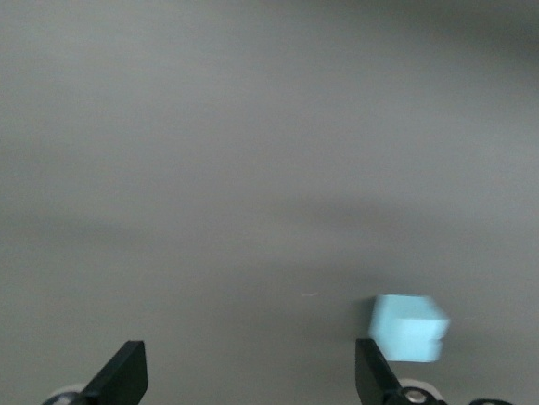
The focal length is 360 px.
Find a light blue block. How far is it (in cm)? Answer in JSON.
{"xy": [408, 324], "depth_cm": 44.3}
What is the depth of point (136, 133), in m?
0.41
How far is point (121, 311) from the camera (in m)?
0.48
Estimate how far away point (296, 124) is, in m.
0.41
